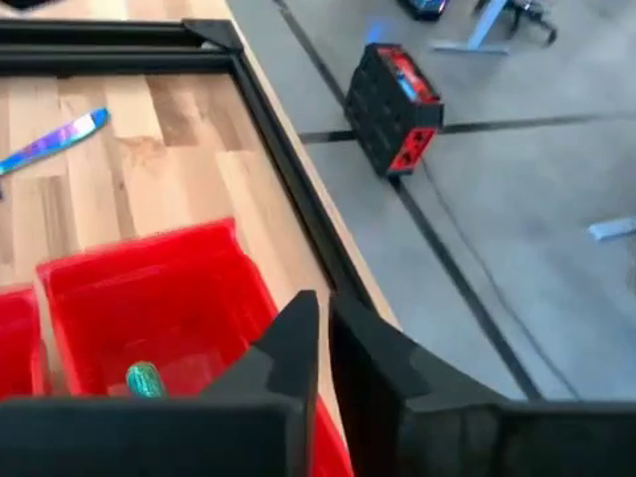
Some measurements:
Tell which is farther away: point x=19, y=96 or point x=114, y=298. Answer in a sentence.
The farther one is point x=19, y=96.

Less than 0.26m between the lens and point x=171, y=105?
no

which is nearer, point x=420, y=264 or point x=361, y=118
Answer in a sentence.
The nearer one is point x=420, y=264.

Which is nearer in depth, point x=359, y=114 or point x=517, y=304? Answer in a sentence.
Point x=517, y=304 is closer.

